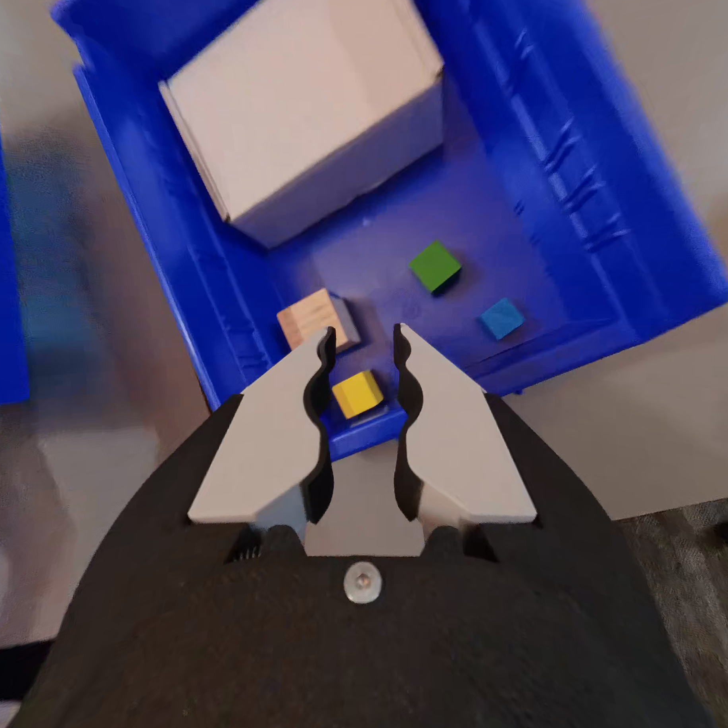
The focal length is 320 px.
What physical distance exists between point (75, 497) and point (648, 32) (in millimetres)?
587

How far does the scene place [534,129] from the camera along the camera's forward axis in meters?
0.164

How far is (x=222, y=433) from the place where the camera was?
82mm

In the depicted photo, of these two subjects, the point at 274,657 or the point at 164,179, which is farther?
the point at 164,179

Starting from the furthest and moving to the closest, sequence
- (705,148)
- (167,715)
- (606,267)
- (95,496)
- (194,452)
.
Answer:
(95,496) → (705,148) → (606,267) → (194,452) → (167,715)

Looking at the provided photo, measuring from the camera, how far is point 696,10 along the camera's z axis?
188 millimetres

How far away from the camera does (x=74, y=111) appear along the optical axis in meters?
0.304

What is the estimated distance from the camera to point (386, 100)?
0.181 meters

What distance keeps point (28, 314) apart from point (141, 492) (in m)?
0.399

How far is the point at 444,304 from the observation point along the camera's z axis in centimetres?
23.0

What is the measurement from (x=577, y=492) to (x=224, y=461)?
3.09 inches

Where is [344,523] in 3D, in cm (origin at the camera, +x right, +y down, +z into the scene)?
(-1.5, 12.9, 25.8)

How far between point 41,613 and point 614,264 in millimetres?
589

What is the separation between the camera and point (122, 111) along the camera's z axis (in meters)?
0.190

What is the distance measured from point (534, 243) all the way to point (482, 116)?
0.290 ft

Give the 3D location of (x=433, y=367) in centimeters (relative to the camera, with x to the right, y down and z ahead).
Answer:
(2.3, 0.1, 10.7)

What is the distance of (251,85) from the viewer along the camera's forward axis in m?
0.201

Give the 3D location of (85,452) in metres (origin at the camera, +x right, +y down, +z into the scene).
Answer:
(-0.273, 0.087, 0.318)

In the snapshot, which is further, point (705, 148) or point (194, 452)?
point (705, 148)

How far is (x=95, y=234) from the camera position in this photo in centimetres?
30.4

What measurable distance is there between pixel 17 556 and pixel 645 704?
0.534m

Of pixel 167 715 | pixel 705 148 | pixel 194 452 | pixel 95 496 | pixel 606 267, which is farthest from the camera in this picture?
pixel 95 496

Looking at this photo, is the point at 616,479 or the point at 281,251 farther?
the point at 281,251
